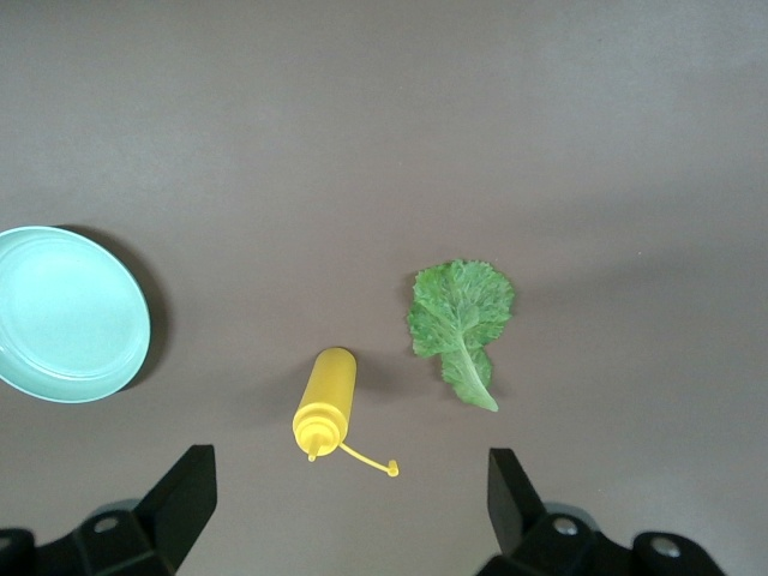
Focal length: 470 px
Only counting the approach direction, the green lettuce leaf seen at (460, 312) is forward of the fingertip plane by 33.3 centimetres.
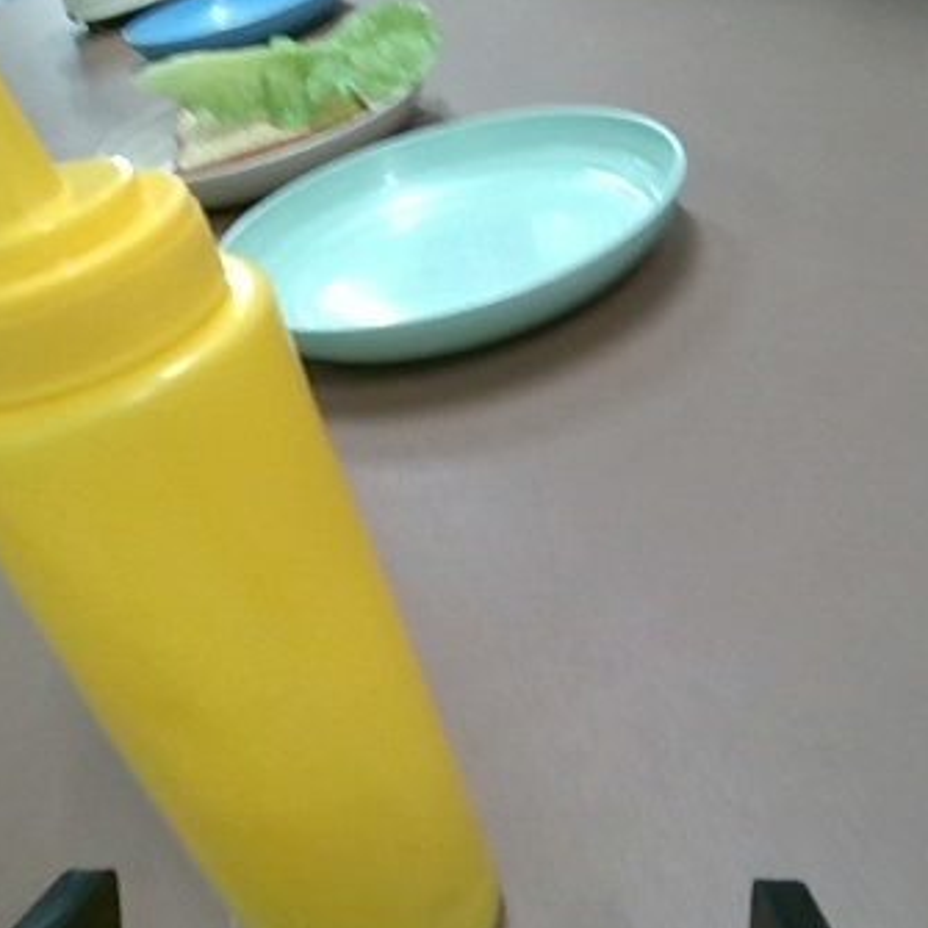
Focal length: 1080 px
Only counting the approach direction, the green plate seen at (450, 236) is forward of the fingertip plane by 31.2 centimetres.
